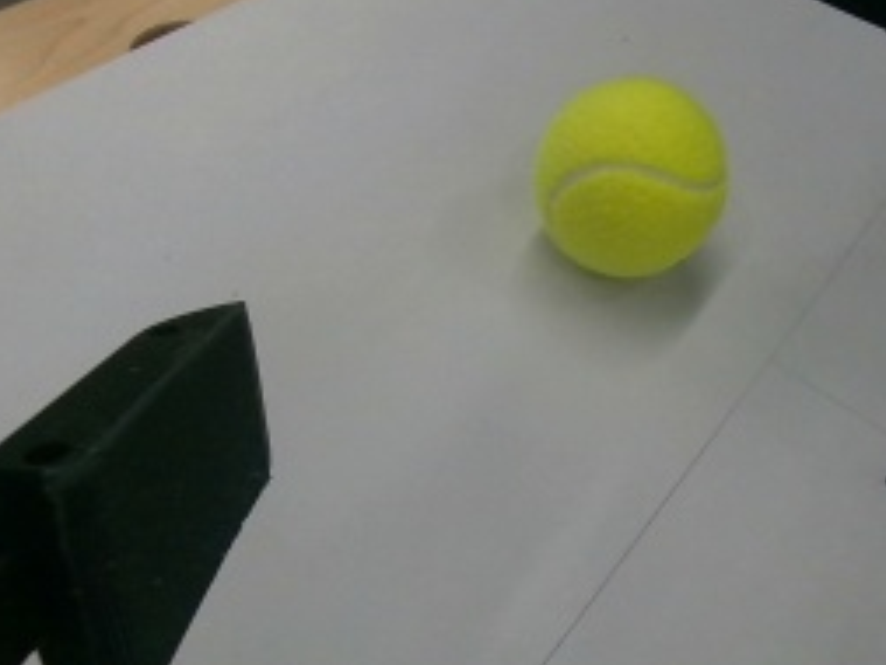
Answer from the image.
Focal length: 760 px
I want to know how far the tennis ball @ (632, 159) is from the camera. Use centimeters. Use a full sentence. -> In this image, the depth of the tennis ball @ (632, 159) is roughly 23.3 centimeters.
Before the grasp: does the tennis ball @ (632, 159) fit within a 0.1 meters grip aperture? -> yes
